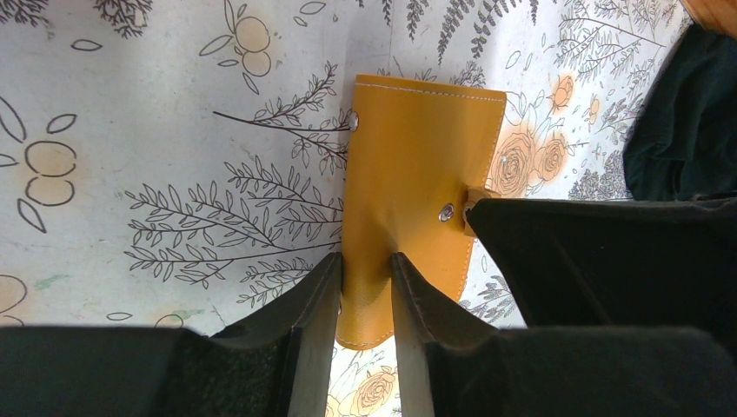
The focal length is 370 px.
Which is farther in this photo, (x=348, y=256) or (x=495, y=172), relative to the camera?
(x=495, y=172)

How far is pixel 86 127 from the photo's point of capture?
0.302ft

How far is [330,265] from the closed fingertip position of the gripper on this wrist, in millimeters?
26

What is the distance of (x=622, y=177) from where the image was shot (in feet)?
1.004

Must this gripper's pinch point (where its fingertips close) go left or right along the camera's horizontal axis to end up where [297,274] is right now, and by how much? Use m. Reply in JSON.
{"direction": "left", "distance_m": 0.026}

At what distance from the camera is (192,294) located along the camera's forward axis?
0.121 metres

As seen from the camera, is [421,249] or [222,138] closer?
[222,138]

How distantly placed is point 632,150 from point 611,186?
0.101 feet

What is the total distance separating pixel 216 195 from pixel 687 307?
0.427 ft

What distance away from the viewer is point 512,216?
13.1 cm

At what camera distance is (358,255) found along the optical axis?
13.9cm

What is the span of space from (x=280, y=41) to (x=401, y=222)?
0.075 m

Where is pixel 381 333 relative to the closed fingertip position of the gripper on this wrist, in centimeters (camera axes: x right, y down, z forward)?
(0.7, 3.3, 1.1)

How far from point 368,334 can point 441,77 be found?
11.1 centimetres

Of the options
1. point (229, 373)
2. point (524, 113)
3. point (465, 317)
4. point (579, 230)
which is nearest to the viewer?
point (229, 373)

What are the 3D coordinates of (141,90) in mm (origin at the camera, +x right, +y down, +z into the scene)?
(-60, -32, 96)

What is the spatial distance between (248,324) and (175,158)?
0.057 metres

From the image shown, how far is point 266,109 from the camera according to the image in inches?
4.61

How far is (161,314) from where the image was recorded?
117 millimetres

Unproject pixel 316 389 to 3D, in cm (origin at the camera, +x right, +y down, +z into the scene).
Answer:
(-1.3, 4.2, 8.8)

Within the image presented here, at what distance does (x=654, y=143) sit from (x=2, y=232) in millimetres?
364

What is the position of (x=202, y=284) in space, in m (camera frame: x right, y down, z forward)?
(-0.055, 0.024, 0.122)

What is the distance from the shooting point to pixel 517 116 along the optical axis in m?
0.196

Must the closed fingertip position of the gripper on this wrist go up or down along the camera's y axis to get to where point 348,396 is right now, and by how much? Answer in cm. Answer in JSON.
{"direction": "down", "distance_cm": 7.1}

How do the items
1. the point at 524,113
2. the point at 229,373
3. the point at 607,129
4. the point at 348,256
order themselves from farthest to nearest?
the point at 607,129, the point at 524,113, the point at 348,256, the point at 229,373

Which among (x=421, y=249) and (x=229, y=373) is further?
(x=421, y=249)

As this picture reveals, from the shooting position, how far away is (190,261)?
11.7cm
